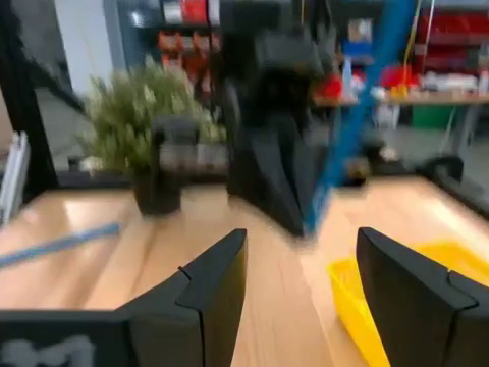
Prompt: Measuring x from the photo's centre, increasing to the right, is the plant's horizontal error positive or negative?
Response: negative

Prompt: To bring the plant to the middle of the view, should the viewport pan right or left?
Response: left

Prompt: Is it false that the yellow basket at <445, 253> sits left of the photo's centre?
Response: yes

